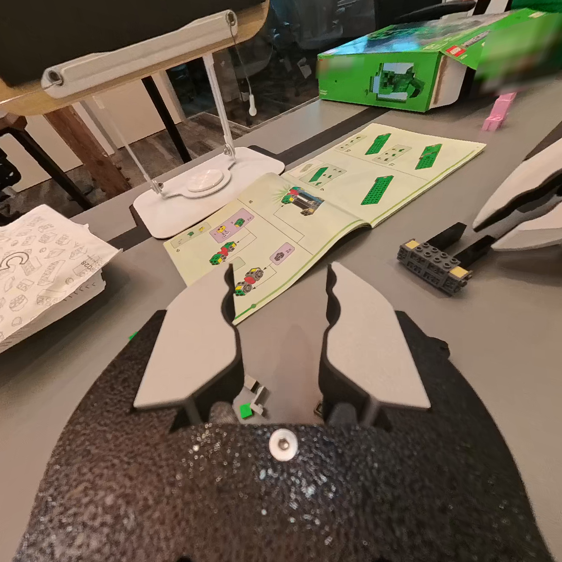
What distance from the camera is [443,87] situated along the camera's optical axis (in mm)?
362

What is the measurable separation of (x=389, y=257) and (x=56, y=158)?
3.89 metres

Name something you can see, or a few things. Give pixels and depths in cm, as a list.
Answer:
- green box [395, 79]: 39.4 cm
- white paper bag [39, 267]: 24.5 cm
- open instruction booklet [304, 212]: 26.3 cm
- grey bracket [258, 395]: 16.2 cm

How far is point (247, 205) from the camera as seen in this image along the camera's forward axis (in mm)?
312

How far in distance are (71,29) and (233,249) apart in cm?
24.6

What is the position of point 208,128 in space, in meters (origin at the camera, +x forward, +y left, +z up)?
(2.764, 0.853, 1.786)

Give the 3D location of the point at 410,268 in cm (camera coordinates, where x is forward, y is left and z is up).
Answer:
(20.6, -11.3, 1.1)

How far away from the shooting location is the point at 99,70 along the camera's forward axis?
9.04 inches

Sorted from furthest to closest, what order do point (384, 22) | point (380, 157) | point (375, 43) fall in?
point (384, 22), point (375, 43), point (380, 157)

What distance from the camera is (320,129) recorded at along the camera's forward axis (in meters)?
0.44

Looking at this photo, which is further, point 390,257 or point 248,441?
point 390,257

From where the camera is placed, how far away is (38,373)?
22.0 centimetres

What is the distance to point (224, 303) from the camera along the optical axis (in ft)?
0.31

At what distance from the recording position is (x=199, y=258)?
0.905ft

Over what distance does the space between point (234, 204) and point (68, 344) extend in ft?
0.79

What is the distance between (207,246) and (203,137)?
9.459 feet

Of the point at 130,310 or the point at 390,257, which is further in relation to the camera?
the point at 130,310

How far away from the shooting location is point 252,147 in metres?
0.45
